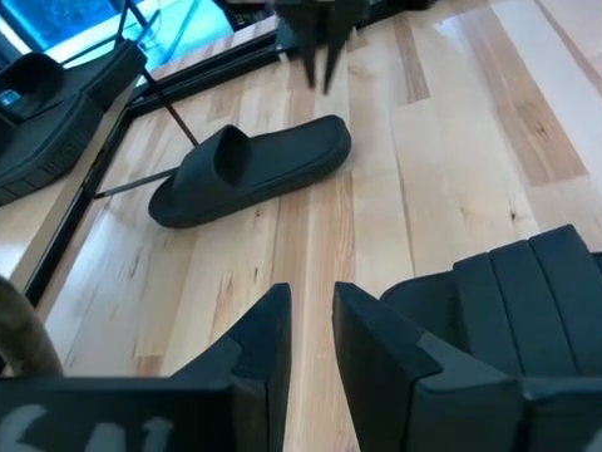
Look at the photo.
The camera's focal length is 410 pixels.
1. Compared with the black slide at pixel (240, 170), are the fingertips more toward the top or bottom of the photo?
The fingertips are closer to the bottom edge than the black slide at pixel (240, 170).
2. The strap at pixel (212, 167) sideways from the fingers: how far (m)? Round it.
0.08 m to the left, approximately.
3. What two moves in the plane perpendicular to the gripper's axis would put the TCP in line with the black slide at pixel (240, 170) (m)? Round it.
The gripper should go 0.05 m to the left and 0.04 m down.
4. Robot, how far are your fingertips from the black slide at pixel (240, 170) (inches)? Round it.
roughly 14 in
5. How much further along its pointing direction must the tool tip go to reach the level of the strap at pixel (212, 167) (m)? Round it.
0.32 m.
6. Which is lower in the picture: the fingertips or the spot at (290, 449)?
In the picture, the spot at (290, 449) appears lower than the fingertips.
